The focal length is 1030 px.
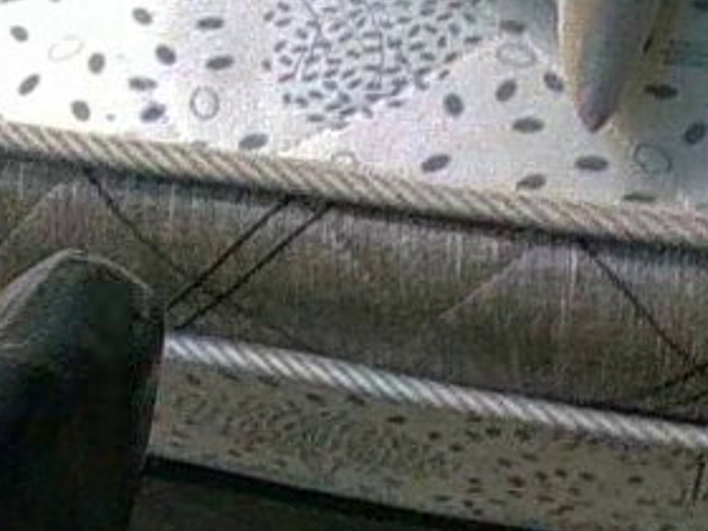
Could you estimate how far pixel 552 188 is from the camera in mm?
285

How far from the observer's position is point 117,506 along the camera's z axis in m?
0.09

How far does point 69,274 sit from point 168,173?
0.715 ft

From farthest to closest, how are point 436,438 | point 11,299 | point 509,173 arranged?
point 436,438, point 509,173, point 11,299

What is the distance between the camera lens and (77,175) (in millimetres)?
316

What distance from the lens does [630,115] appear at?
0.955 feet

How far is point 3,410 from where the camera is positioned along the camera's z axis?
7.0cm

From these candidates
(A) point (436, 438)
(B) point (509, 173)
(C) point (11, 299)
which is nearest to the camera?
(C) point (11, 299)

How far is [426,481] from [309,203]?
15.5cm

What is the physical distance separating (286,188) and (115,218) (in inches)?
2.22

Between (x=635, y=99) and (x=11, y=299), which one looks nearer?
(x=11, y=299)

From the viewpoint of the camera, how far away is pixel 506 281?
28.7 cm

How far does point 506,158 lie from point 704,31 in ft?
0.24

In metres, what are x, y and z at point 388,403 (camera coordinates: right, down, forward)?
(0.012, 0.045, 0.338)

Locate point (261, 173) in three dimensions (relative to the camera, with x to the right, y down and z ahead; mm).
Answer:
(-26, -27, 301)

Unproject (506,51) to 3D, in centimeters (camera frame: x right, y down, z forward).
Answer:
(4.7, -6.5, 31.3)

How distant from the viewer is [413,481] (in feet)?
1.35

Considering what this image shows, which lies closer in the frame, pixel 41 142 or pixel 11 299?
pixel 11 299

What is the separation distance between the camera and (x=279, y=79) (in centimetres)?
32.0

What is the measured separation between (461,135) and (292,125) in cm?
5.1

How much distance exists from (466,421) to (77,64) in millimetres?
169

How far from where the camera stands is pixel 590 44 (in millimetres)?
252

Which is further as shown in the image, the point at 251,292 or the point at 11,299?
the point at 251,292
